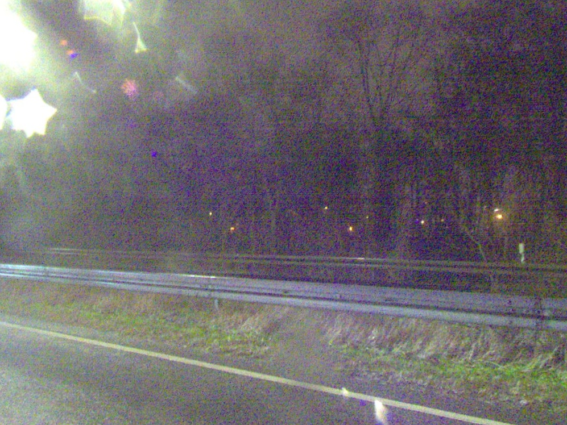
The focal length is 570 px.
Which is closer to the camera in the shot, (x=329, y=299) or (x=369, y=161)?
(x=329, y=299)

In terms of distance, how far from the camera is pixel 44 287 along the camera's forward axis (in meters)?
10.9

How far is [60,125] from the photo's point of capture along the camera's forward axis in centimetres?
3875

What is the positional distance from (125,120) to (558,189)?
31956mm

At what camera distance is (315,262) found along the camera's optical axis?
60.3ft

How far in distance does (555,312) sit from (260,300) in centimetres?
327

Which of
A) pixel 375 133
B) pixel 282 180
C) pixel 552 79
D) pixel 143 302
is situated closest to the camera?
pixel 143 302

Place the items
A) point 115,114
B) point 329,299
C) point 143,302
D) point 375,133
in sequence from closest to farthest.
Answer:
point 329,299
point 143,302
point 375,133
point 115,114

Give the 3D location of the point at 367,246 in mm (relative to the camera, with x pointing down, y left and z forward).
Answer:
(1214, -3042, 21682)

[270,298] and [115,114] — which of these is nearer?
[270,298]

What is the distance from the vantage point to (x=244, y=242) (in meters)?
25.0

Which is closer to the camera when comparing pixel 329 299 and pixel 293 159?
pixel 329 299

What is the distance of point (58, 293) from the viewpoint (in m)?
9.69

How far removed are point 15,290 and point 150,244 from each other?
21755mm

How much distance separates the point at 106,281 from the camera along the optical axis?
29.4ft

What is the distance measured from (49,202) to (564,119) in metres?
28.8

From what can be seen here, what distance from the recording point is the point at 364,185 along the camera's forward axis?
4137 centimetres

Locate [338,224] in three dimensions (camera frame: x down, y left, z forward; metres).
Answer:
(0.45, -2.07, 22.61)

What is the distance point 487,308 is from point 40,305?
721 cm

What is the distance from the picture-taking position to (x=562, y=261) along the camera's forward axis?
59.1 feet

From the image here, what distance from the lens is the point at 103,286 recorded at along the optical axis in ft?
29.6

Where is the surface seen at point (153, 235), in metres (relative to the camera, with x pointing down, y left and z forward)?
(1.24, 7.22, 30.93)

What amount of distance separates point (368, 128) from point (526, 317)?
3726cm
